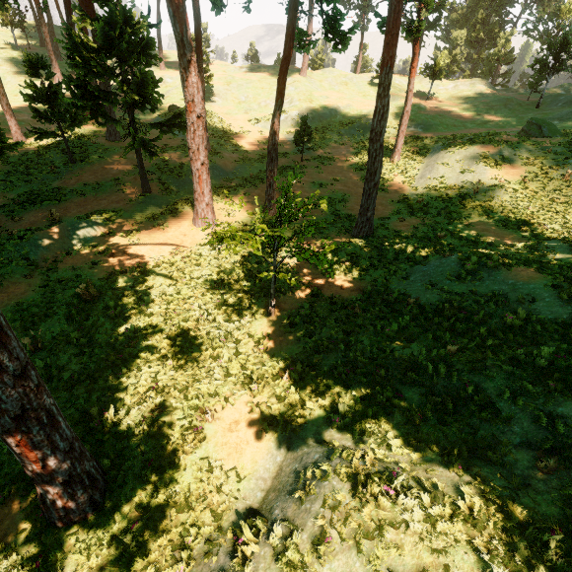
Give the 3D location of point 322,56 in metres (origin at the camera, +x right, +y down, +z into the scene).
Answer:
(6.93, -43.17, 59.47)

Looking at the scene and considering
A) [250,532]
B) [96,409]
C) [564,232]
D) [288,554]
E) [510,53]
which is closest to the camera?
[288,554]

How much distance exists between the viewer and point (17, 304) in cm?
1206

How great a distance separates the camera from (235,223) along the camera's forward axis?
18.4 meters

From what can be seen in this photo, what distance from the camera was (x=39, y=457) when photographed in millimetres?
5769

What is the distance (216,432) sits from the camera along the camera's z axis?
857cm

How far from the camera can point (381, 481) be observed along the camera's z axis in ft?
19.0

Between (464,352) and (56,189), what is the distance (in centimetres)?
2305

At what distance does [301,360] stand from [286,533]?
5.08m

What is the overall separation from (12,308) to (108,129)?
62.9 ft

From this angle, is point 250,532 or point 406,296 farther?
point 406,296

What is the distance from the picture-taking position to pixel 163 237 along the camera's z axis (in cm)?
1667

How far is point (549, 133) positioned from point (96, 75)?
3320 centimetres

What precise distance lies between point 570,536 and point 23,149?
33746mm

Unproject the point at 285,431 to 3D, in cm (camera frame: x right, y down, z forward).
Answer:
(-2, 385, 835)

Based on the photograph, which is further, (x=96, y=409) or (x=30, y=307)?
(x=30, y=307)

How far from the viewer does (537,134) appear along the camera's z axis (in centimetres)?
2668

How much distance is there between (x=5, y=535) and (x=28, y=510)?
484 millimetres

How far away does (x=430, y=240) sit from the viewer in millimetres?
15900

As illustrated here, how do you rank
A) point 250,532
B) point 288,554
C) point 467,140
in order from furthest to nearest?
point 467,140 → point 250,532 → point 288,554

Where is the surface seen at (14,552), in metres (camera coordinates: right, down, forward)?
(-5.48, 5.38, 6.31)

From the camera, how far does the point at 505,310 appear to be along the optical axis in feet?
33.8
